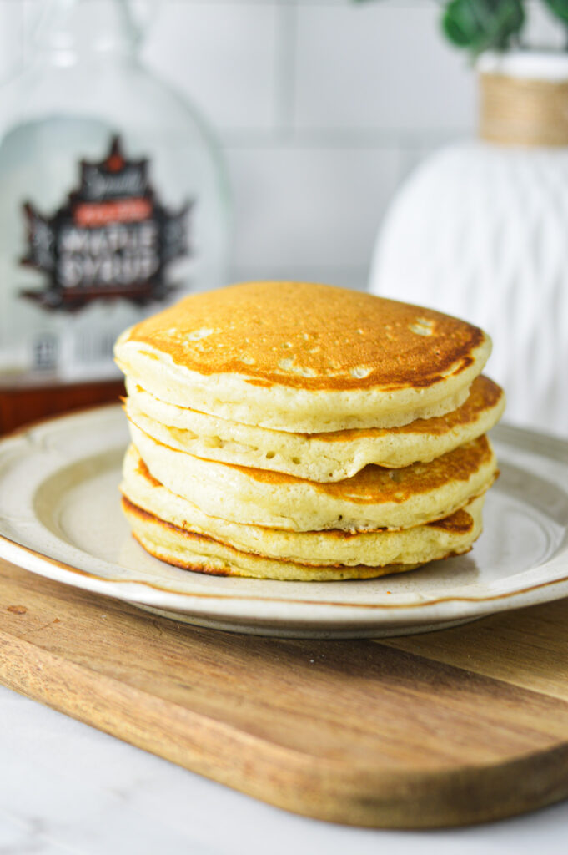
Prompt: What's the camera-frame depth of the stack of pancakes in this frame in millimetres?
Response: 464

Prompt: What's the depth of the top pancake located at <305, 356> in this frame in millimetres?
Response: 473

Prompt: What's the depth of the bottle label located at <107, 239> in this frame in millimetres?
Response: 667

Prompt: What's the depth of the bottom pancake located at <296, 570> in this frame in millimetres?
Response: 475

